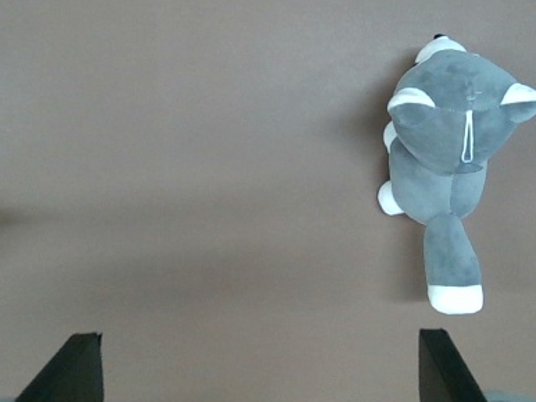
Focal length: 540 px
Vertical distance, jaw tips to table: 18.1 inches.
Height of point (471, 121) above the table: 6.0 inches.
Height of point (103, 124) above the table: 0.0 inches.
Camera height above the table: 24.5 inches.
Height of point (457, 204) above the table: 3.5 inches.
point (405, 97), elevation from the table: 6.1 inches.
